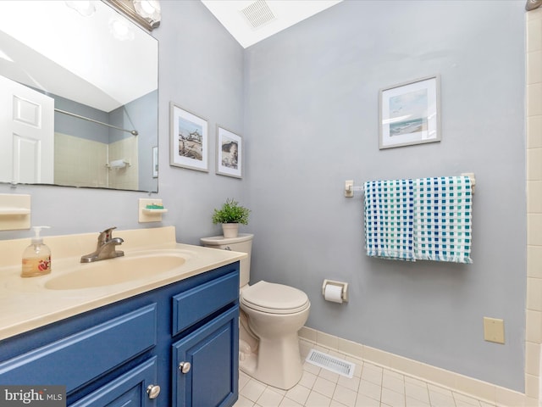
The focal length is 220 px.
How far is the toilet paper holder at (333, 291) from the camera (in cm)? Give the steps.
Opposite edges: (322, 291), (347, 291)
Physical span ≈ 17.7 cm
Span in pixels = 347 - 322 = 25 px
Distance from the camera = focal length * physical span / span in pixels = 220 * 17.7 / 25 = 155.8 cm
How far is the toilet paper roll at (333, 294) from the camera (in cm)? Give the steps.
Opposite edges: (333, 284), (333, 302)
Physical span ≈ 12.0 cm
Span in pixels = 302 - 284 = 18 px
Distance from the camera = focal length * physical span / span in pixels = 220 * 12.0 / 18 = 146.7 cm
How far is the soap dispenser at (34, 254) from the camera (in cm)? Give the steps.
Opposite edges: (36, 226), (36, 276)
Physical span ≈ 16.8 cm
Span in pixels = 276 - 226 = 50 px
Distance from the camera = focal length * physical span / span in pixels = 220 * 16.8 / 50 = 73.9 cm
